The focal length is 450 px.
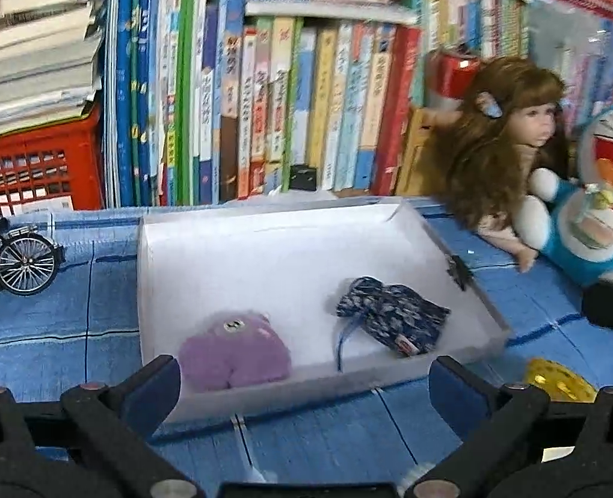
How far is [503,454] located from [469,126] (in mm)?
486

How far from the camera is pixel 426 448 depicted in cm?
29.3

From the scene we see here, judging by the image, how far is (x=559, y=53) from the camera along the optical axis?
0.533 metres

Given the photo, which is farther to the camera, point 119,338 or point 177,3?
point 177,3

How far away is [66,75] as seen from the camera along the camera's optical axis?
0.342m

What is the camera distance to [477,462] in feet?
0.213

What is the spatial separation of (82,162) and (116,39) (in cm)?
12.4

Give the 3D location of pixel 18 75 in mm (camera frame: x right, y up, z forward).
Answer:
(-258, 156, 321)

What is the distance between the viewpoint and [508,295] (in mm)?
444

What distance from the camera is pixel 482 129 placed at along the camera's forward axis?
1.588ft

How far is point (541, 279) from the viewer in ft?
1.538

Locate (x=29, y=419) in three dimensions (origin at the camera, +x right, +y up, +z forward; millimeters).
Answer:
(-59, -36, 77)

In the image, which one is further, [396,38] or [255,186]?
[255,186]

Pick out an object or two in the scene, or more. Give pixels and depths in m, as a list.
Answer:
- red basket (10, 181): 0.389 m
- white tray (166, 259): 0.419 m
- tablecloth (10, 355): 0.302 m
- brown-haired doll (497, 157): 0.486 m
- navy pouch (392, 311): 0.360 m
- fuzzy lilac plush (234, 350): 0.301 m

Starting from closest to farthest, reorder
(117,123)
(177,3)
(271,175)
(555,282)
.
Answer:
(177,3), (117,123), (555,282), (271,175)

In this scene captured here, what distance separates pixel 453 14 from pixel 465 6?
0.022 m

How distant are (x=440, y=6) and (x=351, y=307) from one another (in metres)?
0.412

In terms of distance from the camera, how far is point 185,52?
1.358 ft
